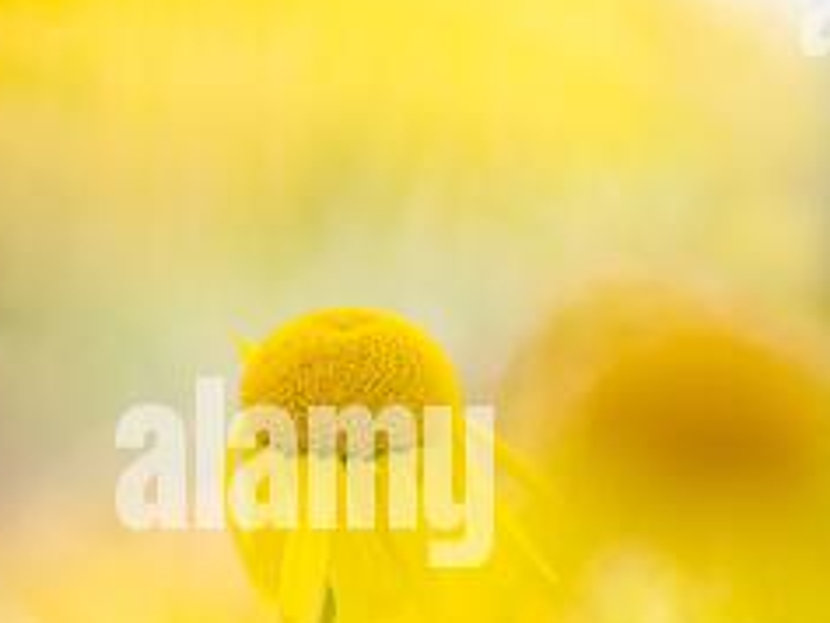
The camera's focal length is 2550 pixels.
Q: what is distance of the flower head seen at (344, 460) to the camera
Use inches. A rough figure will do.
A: Close to 6 inches.
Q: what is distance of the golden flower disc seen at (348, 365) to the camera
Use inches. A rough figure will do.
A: Close to 7 inches.
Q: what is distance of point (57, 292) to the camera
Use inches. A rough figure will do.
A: Close to 7 inches.
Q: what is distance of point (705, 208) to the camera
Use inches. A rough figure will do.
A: Close to 7 inches.
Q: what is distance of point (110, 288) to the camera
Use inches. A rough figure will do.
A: Close to 7 inches.
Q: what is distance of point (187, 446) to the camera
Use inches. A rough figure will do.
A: Close to 7 inches.
